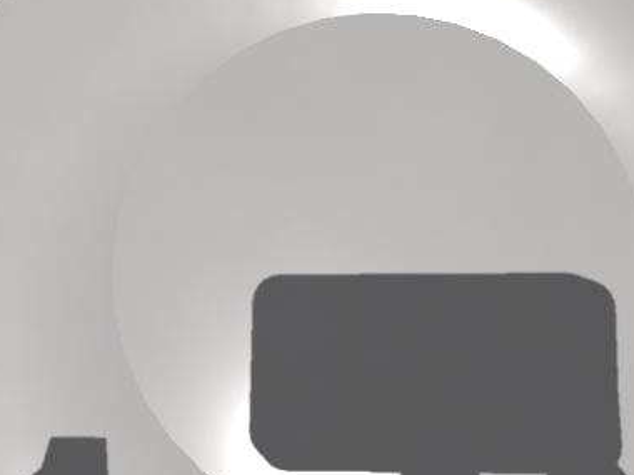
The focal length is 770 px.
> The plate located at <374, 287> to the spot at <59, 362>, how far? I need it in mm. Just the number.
75
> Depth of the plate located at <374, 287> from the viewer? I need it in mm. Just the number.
181
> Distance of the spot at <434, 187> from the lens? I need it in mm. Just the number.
186
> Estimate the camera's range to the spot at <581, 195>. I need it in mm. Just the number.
183
